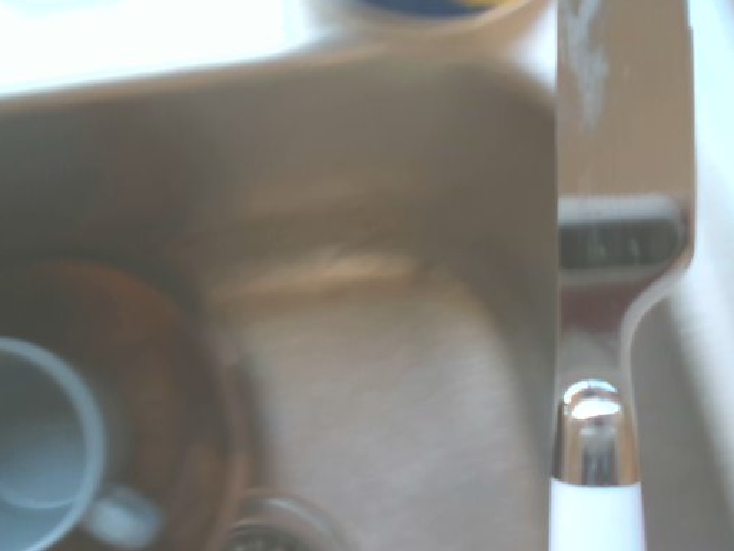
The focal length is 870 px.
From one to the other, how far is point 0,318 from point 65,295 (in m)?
0.034

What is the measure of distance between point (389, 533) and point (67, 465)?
0.161m

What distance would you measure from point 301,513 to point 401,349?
0.095 meters

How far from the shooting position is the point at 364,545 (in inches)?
17.25

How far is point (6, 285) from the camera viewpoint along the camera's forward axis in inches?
17.67

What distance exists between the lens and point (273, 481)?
1.463 ft

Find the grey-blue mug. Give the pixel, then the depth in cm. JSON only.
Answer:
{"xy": [5, 457], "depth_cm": 43.6}

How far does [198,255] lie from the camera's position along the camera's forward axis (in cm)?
45.5

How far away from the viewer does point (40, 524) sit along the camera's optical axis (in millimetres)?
405

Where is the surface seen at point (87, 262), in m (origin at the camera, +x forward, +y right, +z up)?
(0.451, -0.142, 0.007)

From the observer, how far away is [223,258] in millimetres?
455

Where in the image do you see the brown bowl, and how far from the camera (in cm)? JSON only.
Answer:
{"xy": [172, 392], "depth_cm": 44.3}

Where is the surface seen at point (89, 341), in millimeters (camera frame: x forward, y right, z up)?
(447, -140, -33)

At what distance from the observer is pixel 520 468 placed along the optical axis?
0.438 m

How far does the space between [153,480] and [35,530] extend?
6.0 centimetres

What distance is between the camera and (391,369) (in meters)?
0.452
